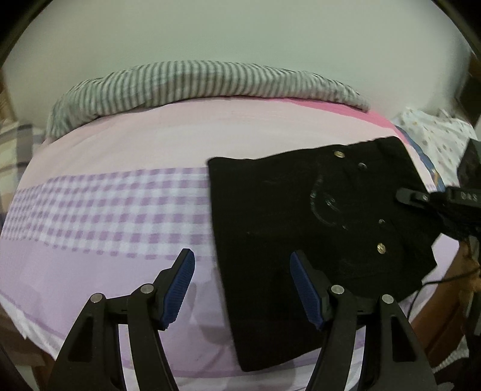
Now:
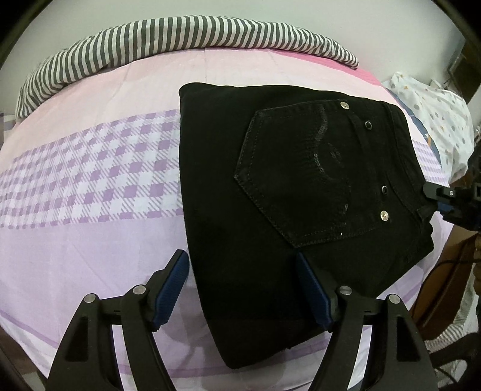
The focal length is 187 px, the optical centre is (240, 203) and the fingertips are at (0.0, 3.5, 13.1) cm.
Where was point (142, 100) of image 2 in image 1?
[178, 152]
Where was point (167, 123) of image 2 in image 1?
[202, 181]
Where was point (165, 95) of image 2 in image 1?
[198, 150]
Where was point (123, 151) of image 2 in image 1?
[165, 201]
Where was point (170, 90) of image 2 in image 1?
[202, 145]
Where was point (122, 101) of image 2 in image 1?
[159, 149]
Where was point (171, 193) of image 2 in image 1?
[208, 244]
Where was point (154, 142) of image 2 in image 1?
[192, 197]
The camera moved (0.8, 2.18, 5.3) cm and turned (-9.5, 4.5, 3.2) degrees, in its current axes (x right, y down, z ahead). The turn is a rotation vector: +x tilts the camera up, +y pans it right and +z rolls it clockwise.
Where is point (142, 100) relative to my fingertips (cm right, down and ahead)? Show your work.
Match in image 1: (178, 152)
Lens distortion: too large to triangulate
Estimated depth ≈ 19.9 cm
Right of the camera ≈ -13.3 cm
Down from the camera ≈ -13.8 cm
From the fingertips = (right, down, depth) - fingertips = (-13.3, -13.8, 19.9) - (0.0, 3.5, 13.1) = (-13.3, -17.3, 6.8) cm
Between the fingers? no
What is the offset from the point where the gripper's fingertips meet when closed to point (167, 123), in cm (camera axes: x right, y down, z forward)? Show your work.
Match in image 1: (202, 181)
Lens distortion: too large to triangulate
Estimated depth ≈ 18.4 cm
Right of the camera ≈ -8.2 cm
Down from the camera ≈ -8.9 cm
From the fingertips = (right, down, depth) - fingertips = (-8.2, -8.9, 18.4) - (0.0, 3.5, 13.1) = (-8.2, -12.4, 5.3) cm
Between the fingers? no
